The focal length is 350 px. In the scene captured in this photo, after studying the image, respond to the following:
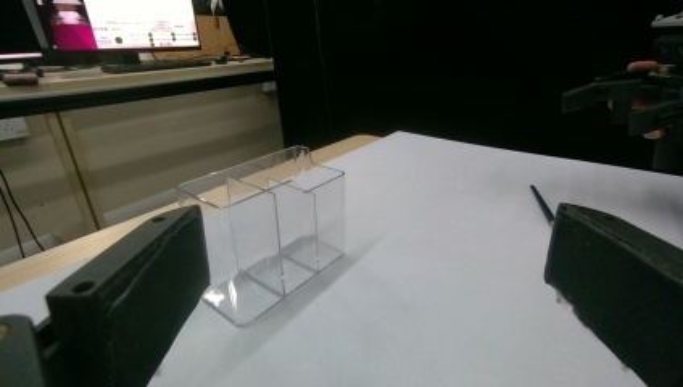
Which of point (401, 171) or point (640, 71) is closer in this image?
point (640, 71)

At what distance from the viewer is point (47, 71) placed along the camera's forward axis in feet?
4.669

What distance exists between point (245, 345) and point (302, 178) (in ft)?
0.515

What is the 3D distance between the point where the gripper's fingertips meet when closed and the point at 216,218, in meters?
0.141

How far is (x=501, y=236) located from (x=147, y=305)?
0.373 meters

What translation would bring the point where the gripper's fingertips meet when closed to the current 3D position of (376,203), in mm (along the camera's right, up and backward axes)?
(34, -6, -337)

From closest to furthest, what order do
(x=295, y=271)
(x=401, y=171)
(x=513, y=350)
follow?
(x=513, y=350) → (x=295, y=271) → (x=401, y=171)

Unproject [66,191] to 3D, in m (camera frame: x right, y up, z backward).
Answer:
(-0.998, 0.008, -1.256)

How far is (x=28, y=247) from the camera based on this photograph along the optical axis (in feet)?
3.912

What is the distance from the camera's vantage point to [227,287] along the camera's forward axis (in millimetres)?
247

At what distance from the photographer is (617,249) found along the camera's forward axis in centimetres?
6.7

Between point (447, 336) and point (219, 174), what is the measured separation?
0.211 metres

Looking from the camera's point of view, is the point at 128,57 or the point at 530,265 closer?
the point at 530,265

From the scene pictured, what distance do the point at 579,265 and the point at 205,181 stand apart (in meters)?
0.249

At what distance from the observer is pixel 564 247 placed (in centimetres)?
8.0

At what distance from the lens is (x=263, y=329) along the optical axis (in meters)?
0.260

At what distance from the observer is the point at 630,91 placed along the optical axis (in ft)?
1.260

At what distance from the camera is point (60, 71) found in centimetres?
142.7

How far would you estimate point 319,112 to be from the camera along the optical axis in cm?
163.9

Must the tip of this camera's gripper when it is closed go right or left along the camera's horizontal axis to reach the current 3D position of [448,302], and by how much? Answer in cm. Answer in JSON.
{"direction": "right", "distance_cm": 7.7}

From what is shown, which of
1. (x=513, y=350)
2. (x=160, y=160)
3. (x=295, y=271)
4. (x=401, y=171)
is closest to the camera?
(x=513, y=350)

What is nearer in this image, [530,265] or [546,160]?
[530,265]

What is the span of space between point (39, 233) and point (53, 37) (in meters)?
0.782

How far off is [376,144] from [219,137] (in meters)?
1.284

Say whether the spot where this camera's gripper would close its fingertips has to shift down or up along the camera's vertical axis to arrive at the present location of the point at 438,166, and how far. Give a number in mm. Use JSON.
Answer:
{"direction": "up", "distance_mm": 50}

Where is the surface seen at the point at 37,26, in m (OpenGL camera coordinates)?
(-1.174, 0.644, -1.342)

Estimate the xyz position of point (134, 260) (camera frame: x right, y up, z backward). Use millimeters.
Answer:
(-38, -12, -63)
